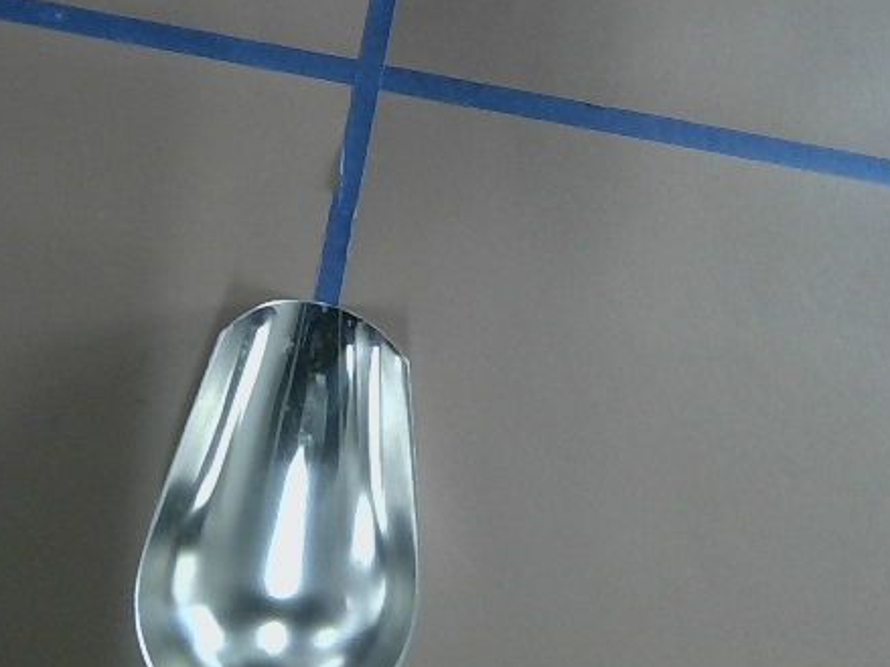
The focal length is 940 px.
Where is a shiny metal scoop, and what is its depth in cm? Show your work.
Pixel: (278, 560)
Edge pixels: (159, 503), (414, 503)
Span in pixels = 414 - 159 = 255 px
Real span ≈ 9.1 cm
Distance from the camera = focal length · real span / span in pixels = 940 · 9.1 / 255 = 33.5 cm
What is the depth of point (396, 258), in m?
0.36
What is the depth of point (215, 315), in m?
0.35
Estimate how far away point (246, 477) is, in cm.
33.2
